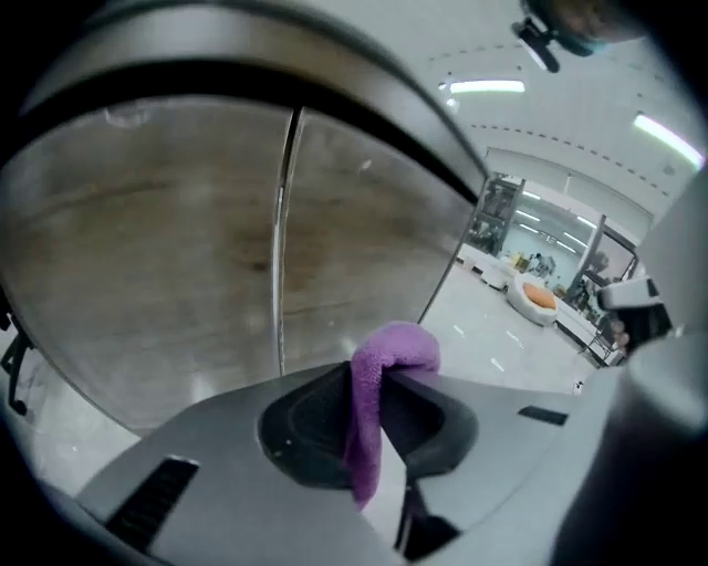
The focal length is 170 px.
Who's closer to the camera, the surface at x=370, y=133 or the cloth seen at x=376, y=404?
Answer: Of the surface at x=370, y=133 and the cloth seen at x=376, y=404, the camera is closer to the cloth seen at x=376, y=404.
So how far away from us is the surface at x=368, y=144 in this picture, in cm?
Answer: The surface at x=368, y=144 sits 13 cm from the camera.
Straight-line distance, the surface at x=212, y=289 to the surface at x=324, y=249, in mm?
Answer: Taking depth into account, the surface at x=212, y=289 and the surface at x=324, y=249 are 116 mm apart.
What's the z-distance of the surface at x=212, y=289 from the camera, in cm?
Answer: The estimated depth of the surface at x=212, y=289 from the camera is 13 cm.
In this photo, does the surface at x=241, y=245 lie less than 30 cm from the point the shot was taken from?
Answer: Yes
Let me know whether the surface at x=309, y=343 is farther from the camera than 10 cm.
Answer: Yes
